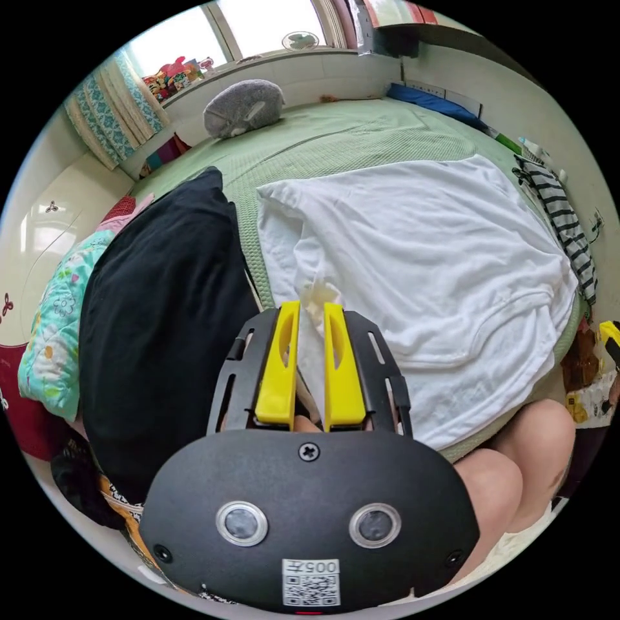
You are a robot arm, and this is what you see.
<question>What depth would a depth sensor at the camera report for the surface at (360, 265) in millimetres? A rough figure will do. Format: JSON</question>
<answer>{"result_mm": 192}</answer>
<question>i need the depth for the surface at (376, 163)
Use millimetres. A rough figure will do. Format: JSON</question>
<answer>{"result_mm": 281}</answer>
<question>Is the surface at (401, 338) at a shallower depth than the surface at (413, 238)? Format: JSON</question>
<answer>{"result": true}</answer>
